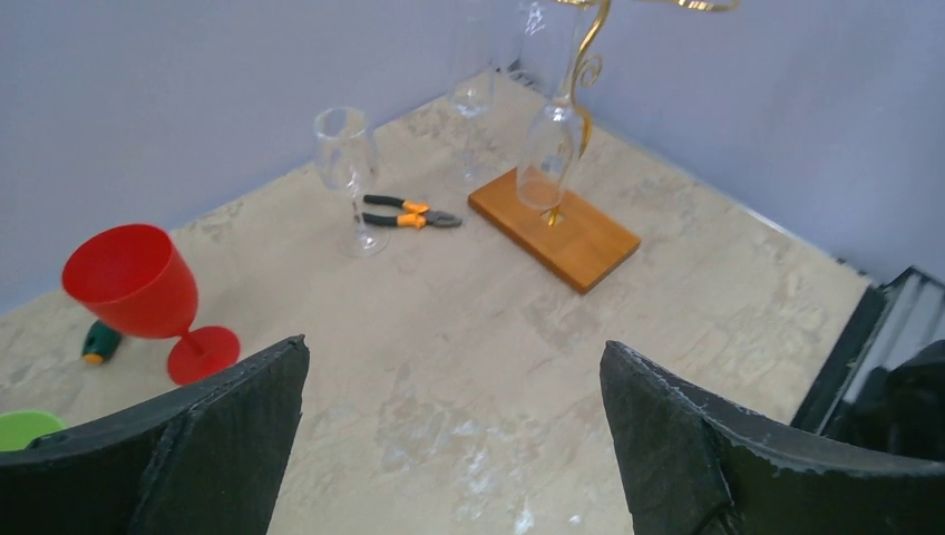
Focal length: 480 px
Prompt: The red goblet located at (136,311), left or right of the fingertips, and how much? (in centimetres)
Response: left 27.0

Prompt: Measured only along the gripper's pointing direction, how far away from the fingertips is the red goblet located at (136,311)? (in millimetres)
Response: 152

